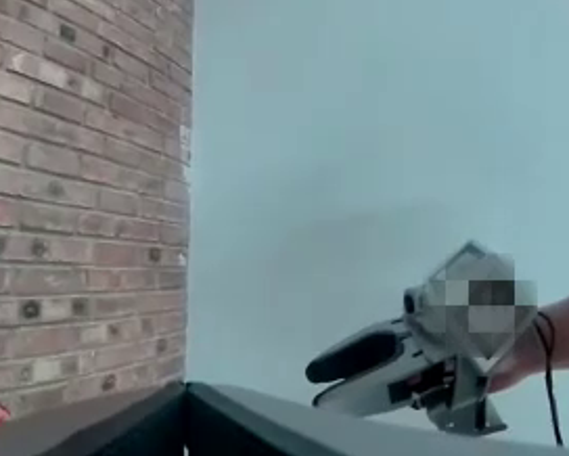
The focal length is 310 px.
What distance separates the surface at (413, 93) from the camera? No need to be exact.
=> 67 cm.
So how far away from us is the surface at (141, 237) in this picture? No need to be exact.
=> 69 cm.
From the camera, how far is the surface at (245, 139)? No need to be exact.
=> 82 cm.
From the camera's viewpoint, is the surface at (13, 402) closer in than the surface at (36, 47)? Answer yes or no.
=> Yes.
Is it the surface at (235, 335) or the surface at (461, 193) that's farther from the camera?
=> The surface at (235, 335).
